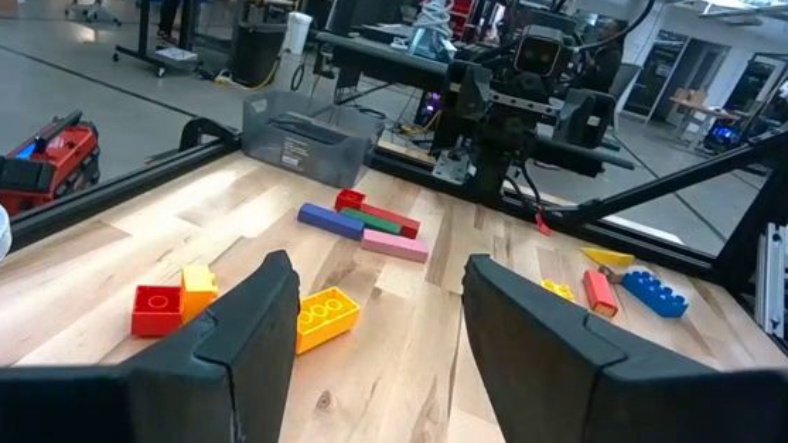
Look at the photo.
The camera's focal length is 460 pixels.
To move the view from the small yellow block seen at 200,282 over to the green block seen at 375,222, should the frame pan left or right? right
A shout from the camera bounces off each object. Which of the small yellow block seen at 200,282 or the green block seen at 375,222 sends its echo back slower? the green block
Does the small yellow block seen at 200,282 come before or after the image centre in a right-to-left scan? after
